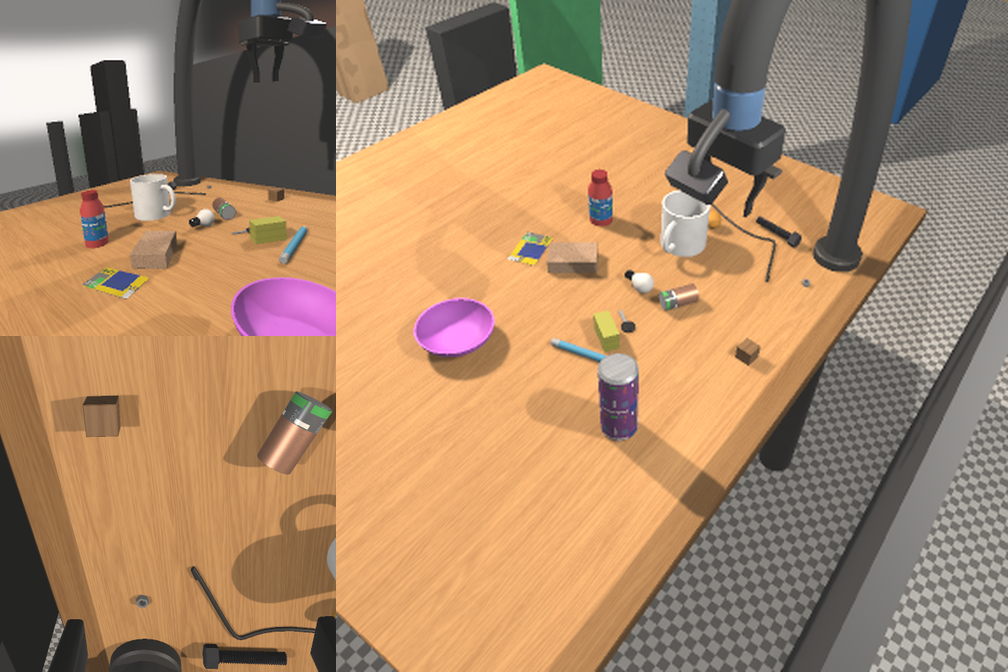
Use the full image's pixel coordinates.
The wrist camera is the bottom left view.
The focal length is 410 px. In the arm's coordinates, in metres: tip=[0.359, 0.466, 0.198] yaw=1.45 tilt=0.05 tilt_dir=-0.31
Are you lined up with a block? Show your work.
Block: at (102, 416)
Going straight down, the gripper lands at: (169, 377)
Gap right in the picture: about -0.056 m
Gap up in the picture: about -0.023 m
Picture right, in the arm's axes = (cos(yaw), sin(yaw)) = (cos(1.45), sin(1.45)) = (0.121, 0.993)
Picture up, in the arm's axes = (-sin(yaw), cos(yaw)) = (-0.993, 0.121)
Move = gap right * picture right + gap up * picture up = -0.056 * (0.121, 0.993) + (-0.023) * (-0.993, 0.121) = (0.016, -0.058) m
New position = tip + move = (0.359, 0.466) + (0.016, -0.058) = (0.375, 0.408) m
Distance to move = sqrt(0.016^2 + (-0.058)^2) = 0.060 m
Lined up (within 0.02 m)? 0.060 >= 0.02, so no
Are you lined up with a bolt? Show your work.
Bolt: at (245, 656)
Going straight down, the gripper lands at: (169, 377)
Gap right in the picture: about 0.092 m
Gap up in the picture: about -0.322 m
Picture right, in the arm's axes = (cos(yaw), sin(yaw)) = (cos(1.45), sin(1.45)) = (0.121, 0.993)
Picture up, in the arm's axes = (-sin(yaw), cos(yaw)) = (-0.993, 0.121)
Move = gap right * picture right + gap up * picture up = 0.092 * (0.121, 0.993) + (-0.322) * (-0.993, 0.121) = (0.331, 0.052) m
New position = tip + move = (0.359, 0.466) + (0.331, 0.052) = (0.690, 0.518) m
Distance to move = sqrt(0.331^2 + 0.052^2) = 0.335 m
Lined up (within 0.02 m)? 0.335 >= 0.02, so no
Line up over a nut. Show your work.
Nut: at (142, 603)
Going straight down, the gripper lands at: (169, 377)
Gap right in the picture: about -0.030 m
Gap up in the picture: about -0.249 m
Picture right, in the arm's axes = (cos(yaw), sin(yaw)) = (cos(1.45), sin(1.45)) = (0.121, 0.993)
Picture up, in the arm's axes = (-sin(yaw), cos(yaw)) = (-0.993, 0.121)
Move = gap right * picture right + gap up * picture up = -0.030 * (0.121, 0.993) + (-0.249) * (-0.993, 0.121) = (0.244, -0.060) m
New position = tip + move = (0.359, 0.466) + (0.244, -0.060) = (0.603, 0.406) m
Distance to move = sqrt(0.244^2 + (-0.060)^2) = 0.251 m
Lined up before the move (within 0.02 m)? 0.251 >= 0.02, so no
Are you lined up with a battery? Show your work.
Battery: at (293, 433)
Going straight down, the gripper lands at: (169, 377)
Gap right in the picture: about 0.099 m
Gap up in the picture: about -0.038 m
Picture right, in the arm's axes = (cos(yaw), sin(yaw)) = (cos(1.45), sin(1.45)) = (0.121, 0.993)
Picture up, in the arm's axes = (-sin(yaw), cos(yaw)) = (-0.993, 0.121)
Move = gap right * picture right + gap up * picture up = 0.099 * (0.121, 0.993) + (-0.038) * (-0.993, 0.121) = (0.050, 0.094) m
New position = tip + move = (0.359, 0.466) + (0.050, 0.094) = (0.409, 0.560) m
Distance to move = sqrt(0.050^2 + 0.094^2) = 0.106 m
Lined up (within 0.02 m)? 0.106 >= 0.02, so no
